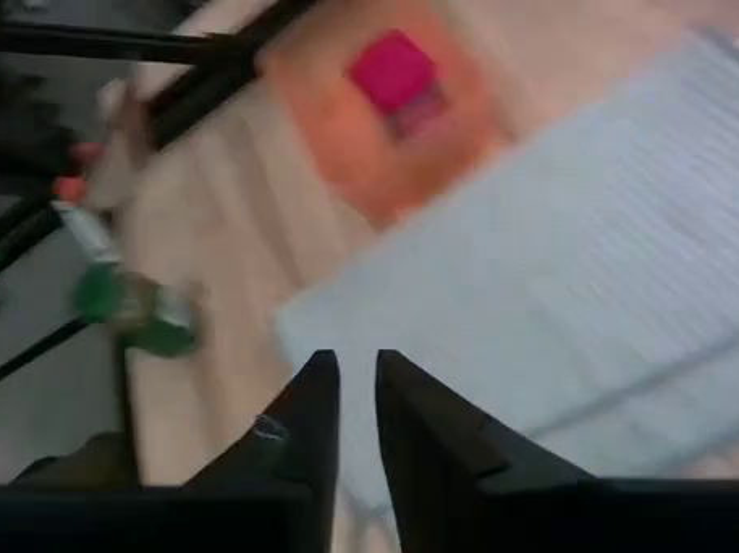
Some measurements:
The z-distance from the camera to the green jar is 38.0 centimetres.
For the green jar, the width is 5.1 centimetres.
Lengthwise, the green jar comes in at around 10.6 centimetres.
